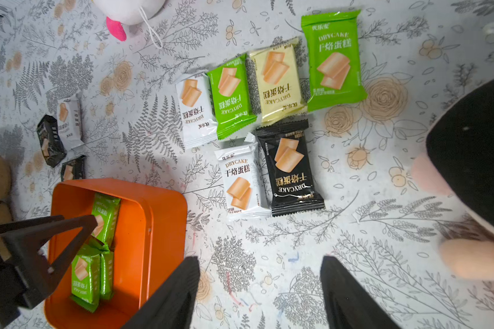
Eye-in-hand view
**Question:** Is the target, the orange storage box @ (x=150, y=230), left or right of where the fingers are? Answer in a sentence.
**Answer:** The lateral correction needed for the orange storage box @ (x=150, y=230) is to the left.

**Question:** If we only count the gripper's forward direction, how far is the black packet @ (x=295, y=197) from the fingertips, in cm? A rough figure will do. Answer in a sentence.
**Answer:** The forward offset of the black packet @ (x=295, y=197) from the gripper's fingertips along the approach axis is 9 centimeters.

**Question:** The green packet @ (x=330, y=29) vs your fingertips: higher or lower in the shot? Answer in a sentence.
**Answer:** The green packet @ (x=330, y=29) is higher in the shot.

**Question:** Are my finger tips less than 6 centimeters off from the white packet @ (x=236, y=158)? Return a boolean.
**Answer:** false

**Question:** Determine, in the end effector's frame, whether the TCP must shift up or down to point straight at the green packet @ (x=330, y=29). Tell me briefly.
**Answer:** It's up in the gripper's frame.

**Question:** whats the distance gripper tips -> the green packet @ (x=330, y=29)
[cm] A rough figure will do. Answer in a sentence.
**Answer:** Distance from the claw tips to the green packet @ (x=330, y=29) is estimated at 19 centimeters.

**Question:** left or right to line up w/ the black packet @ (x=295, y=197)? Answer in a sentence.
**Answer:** Compared with the jaws, the black packet @ (x=295, y=197) is off to the right.

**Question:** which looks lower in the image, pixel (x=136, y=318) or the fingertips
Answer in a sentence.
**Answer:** In the image, pixel (x=136, y=318) appears lower than the fingertips.

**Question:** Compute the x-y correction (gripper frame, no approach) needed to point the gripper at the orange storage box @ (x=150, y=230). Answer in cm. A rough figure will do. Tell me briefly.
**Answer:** You'd move 12 centimeters to the left and 7 centimeters down.

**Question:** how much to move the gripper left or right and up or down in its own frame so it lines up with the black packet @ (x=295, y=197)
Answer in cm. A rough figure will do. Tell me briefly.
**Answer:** Go 3 centimeters to the right and 3 centimeters down.

